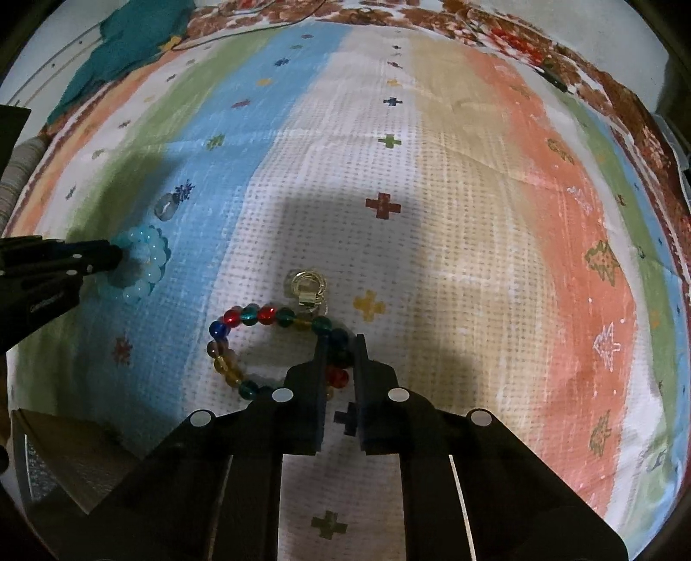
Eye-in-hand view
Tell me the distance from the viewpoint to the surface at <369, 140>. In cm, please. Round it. 17 cm.
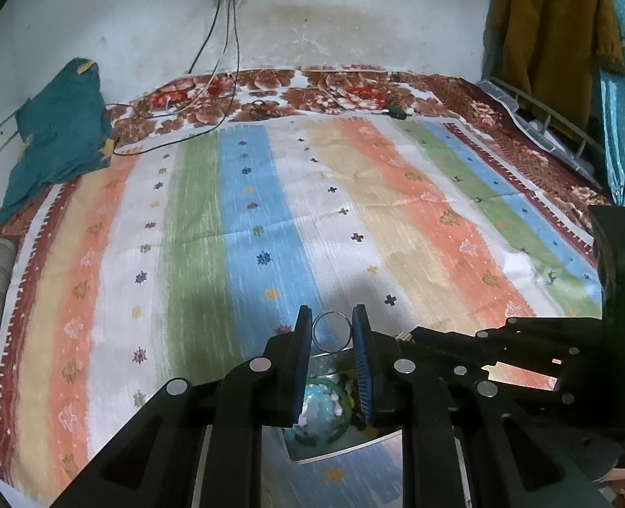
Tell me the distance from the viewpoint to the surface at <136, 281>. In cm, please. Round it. 34 cm.
